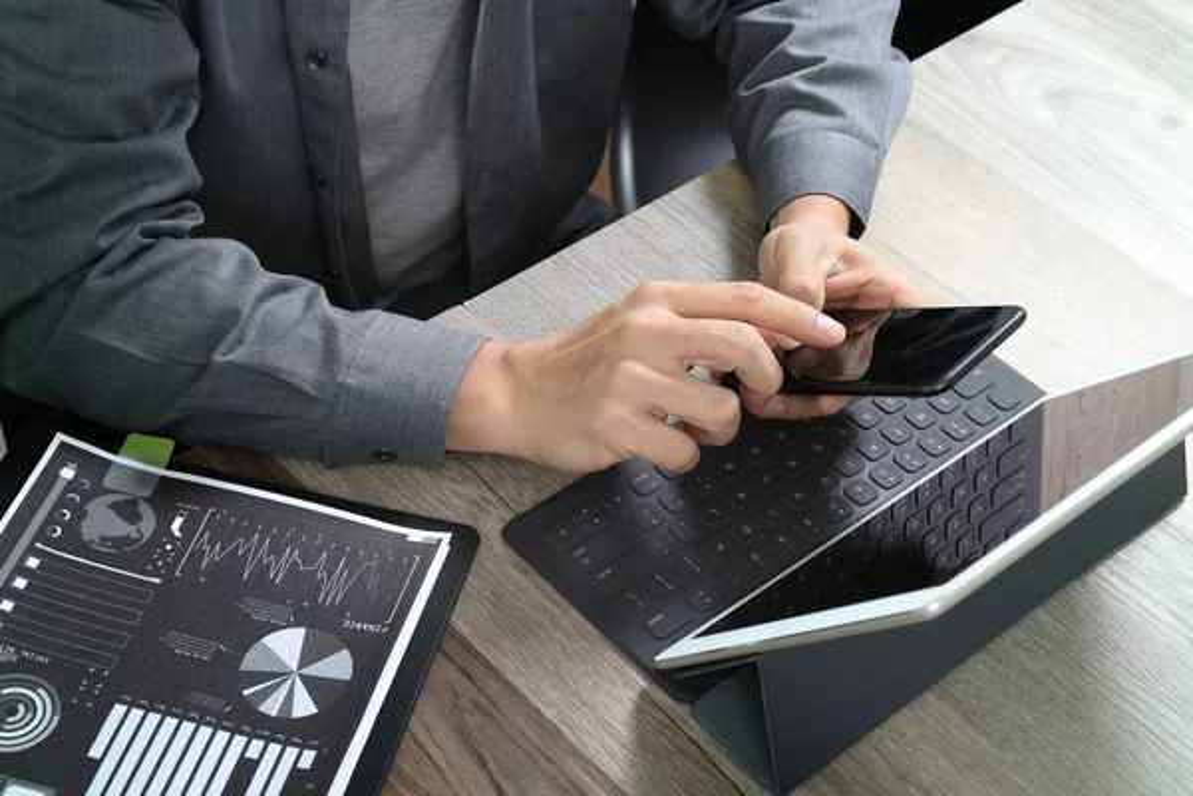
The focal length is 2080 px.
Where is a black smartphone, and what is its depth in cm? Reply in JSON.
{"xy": [901, 351], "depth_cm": 98.6}
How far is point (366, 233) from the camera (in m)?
1.278
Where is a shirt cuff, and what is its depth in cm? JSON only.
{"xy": [400, 393], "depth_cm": 103.7}
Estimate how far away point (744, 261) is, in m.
1.140
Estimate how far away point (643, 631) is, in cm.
97.2
